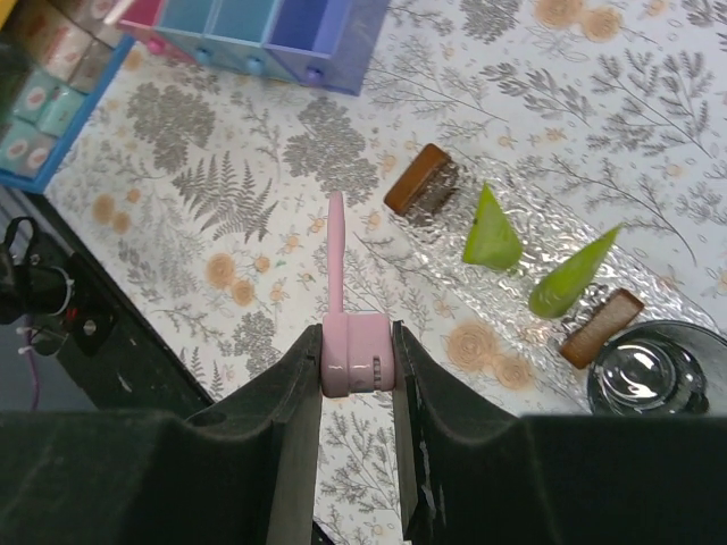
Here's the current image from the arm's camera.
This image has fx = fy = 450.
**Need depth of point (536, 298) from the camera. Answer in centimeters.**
31.3

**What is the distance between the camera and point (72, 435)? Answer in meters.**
0.033

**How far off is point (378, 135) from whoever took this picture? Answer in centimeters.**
44.9

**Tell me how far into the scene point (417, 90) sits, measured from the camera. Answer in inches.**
17.3

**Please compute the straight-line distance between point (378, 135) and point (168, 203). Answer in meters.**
0.278

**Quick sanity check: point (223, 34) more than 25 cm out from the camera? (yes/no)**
yes

